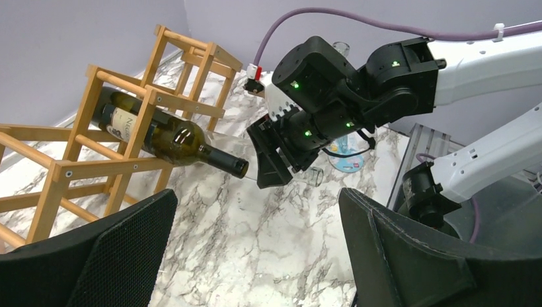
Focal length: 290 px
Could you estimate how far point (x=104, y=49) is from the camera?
70.0 cm.
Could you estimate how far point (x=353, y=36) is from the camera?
68.6 cm.
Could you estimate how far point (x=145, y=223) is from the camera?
11.0 cm.
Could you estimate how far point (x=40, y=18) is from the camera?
55.6 cm.
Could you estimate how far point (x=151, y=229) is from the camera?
11.6 cm.
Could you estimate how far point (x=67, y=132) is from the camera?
42.7 cm.
